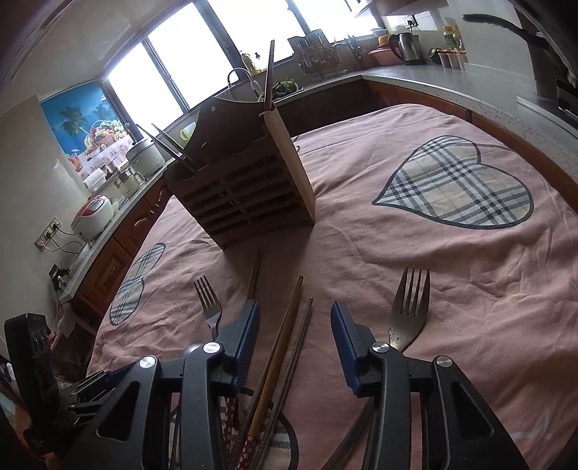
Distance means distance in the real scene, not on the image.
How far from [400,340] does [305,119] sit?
130.7cm

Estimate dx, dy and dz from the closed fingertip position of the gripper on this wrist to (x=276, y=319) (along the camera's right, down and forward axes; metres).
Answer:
(-0.016, 0.026, 0.060)

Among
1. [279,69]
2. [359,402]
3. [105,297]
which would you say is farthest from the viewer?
[279,69]

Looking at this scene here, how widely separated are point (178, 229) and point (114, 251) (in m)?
0.82

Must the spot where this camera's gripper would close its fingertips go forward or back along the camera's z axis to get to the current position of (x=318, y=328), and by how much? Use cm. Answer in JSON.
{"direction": "forward", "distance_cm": 3.8}

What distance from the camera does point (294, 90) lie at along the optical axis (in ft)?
3.86

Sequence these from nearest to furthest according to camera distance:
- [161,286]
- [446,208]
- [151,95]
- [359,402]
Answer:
[359,402] → [446,208] → [161,286] → [151,95]

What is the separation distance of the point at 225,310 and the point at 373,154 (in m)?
0.31

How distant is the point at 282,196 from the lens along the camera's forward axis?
0.24 m

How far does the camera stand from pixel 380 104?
0.89m

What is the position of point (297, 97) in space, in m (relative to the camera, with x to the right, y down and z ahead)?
(0.023, -0.851, 1.055)

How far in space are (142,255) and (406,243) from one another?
0.53 meters

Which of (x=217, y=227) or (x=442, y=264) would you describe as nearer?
(x=442, y=264)

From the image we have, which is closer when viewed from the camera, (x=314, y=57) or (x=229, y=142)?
(x=229, y=142)

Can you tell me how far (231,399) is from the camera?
0.14m

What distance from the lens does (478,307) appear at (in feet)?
0.38

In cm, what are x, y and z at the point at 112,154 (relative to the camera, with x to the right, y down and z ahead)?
(-176.3, -91.5, 148.3)

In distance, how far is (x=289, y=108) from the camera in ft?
3.63

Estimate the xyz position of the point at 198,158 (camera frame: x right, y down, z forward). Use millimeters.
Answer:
(-128, -120, 263)

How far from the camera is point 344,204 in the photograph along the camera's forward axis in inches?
10.31

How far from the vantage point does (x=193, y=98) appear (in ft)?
5.35

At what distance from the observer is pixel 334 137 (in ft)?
1.42

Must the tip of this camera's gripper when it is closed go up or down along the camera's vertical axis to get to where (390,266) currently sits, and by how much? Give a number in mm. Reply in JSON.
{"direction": "up", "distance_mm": 21}

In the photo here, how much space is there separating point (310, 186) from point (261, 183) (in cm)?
8.7

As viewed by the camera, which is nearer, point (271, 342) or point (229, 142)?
point (271, 342)

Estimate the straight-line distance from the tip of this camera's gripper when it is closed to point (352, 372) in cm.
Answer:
6.0

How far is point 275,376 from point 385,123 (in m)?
0.48
